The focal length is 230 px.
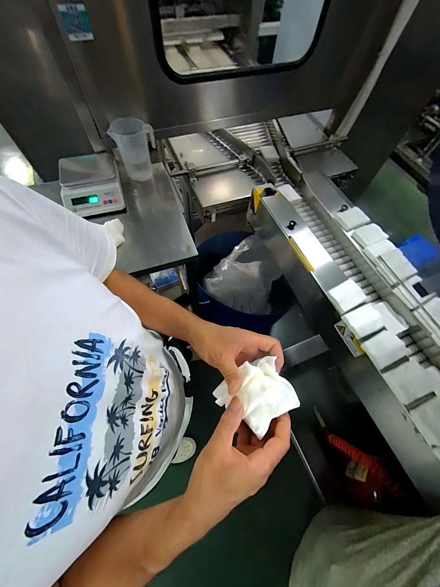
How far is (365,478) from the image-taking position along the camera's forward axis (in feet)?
3.51

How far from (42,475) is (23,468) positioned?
1.7 cm

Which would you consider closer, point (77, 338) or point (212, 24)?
point (77, 338)

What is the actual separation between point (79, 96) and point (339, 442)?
1822mm

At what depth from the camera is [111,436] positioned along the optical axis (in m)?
0.24

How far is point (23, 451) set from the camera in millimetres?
166

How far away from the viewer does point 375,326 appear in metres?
0.62

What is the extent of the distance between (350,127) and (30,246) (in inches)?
51.01

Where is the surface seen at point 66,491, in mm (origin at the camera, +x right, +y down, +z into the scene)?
(-127, 164, 190)

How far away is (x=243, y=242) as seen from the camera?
116.9 centimetres

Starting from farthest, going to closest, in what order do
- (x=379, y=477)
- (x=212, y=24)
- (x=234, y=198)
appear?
(x=212, y=24) > (x=379, y=477) > (x=234, y=198)

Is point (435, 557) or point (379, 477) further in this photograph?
point (379, 477)

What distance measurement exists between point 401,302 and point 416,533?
0.56m

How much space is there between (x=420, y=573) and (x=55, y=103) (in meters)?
2.49

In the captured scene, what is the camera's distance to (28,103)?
1.34 m

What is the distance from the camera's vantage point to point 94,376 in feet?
0.74

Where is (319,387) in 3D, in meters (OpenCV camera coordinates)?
(0.578, 0.546, 1.331)

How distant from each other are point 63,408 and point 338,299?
2.152 feet

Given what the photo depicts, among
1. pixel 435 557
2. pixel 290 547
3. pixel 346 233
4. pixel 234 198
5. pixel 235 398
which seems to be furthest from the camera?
pixel 290 547

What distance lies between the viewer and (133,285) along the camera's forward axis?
0.44 metres

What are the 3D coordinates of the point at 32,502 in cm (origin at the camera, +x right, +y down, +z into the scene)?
(-13.7, 15.3, 16.8)

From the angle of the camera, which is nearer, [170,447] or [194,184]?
[170,447]

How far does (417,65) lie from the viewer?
0.79m
